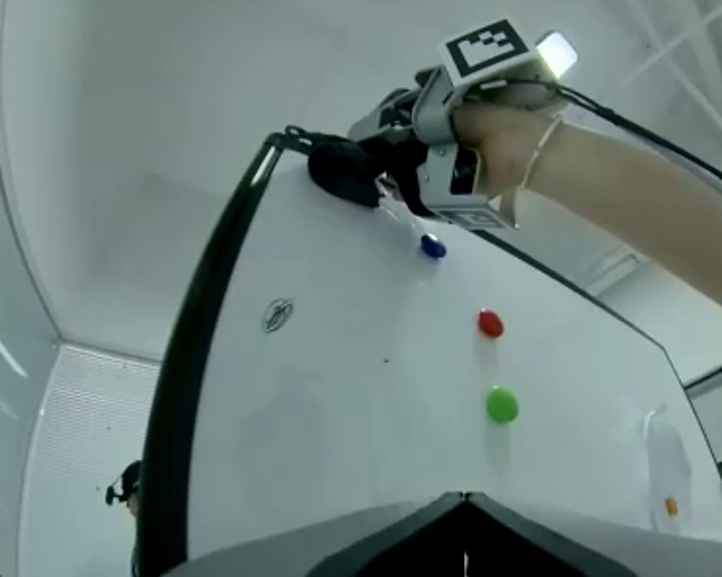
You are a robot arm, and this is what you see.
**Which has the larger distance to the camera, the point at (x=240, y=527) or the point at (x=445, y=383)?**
point at (x=445, y=383)

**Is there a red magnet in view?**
yes

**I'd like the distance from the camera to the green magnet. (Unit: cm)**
18.0

